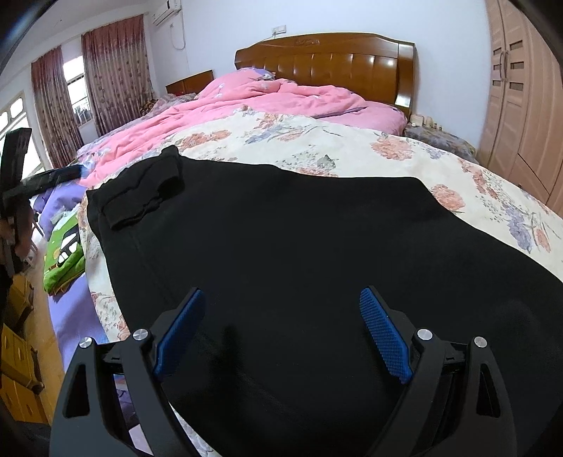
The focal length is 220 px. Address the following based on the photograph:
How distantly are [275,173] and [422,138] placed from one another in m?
1.318

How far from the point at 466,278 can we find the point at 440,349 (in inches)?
4.72

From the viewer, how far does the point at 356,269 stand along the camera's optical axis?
16.3 cm

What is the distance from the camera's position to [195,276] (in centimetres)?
17.8

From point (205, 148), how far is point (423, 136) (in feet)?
4.291

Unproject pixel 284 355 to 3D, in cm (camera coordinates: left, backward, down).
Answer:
(0.0, -12.3, 7.9)

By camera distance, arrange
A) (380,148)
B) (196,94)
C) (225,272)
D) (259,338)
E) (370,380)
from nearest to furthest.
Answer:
(370,380)
(259,338)
(225,272)
(380,148)
(196,94)

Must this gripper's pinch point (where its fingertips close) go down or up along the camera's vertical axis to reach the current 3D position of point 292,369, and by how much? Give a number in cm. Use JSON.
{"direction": "down", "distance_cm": 4.9}

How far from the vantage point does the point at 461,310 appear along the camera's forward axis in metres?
0.116

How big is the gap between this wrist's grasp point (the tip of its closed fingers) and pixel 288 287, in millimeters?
33

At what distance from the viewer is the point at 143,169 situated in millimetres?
294

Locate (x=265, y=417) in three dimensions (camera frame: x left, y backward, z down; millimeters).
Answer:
(11, -94, 109)

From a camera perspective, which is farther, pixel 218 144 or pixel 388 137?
pixel 218 144

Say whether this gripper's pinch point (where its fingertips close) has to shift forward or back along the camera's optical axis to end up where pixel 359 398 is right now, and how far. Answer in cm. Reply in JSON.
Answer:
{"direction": "back", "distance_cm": 3.3}

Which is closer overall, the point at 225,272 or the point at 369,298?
the point at 369,298

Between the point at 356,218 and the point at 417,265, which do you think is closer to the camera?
the point at 417,265

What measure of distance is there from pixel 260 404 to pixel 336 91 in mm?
1530

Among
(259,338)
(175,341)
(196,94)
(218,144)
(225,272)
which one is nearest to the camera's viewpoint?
(175,341)

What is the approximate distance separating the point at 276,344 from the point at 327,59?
6.315 feet

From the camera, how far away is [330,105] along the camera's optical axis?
993 mm

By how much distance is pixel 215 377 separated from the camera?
0.373 ft

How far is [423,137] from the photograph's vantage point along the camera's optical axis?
1.075 m

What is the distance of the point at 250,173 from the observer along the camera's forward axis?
0.277m

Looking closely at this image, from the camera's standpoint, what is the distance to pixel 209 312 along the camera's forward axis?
0.151 m

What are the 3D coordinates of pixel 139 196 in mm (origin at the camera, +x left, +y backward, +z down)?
(218, -272, -55)

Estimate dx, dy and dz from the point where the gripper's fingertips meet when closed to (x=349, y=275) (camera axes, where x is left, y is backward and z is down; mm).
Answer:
(-49, -31, -3)

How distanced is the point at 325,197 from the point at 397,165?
0.574 ft
